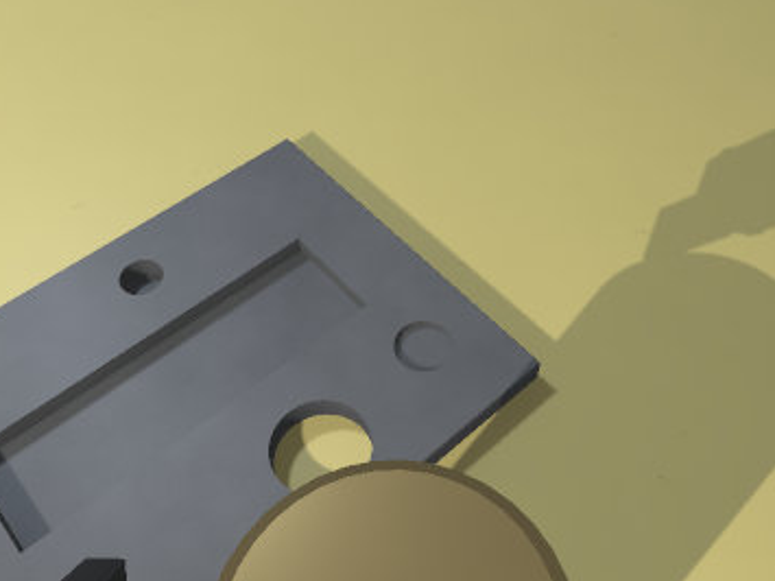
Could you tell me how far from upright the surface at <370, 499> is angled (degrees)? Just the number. 90
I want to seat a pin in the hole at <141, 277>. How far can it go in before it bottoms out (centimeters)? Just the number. 1
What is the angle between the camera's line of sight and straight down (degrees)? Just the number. 35
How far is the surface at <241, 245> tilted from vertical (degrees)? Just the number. 90
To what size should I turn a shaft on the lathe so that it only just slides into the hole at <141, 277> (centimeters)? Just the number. 2
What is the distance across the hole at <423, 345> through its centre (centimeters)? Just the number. 2
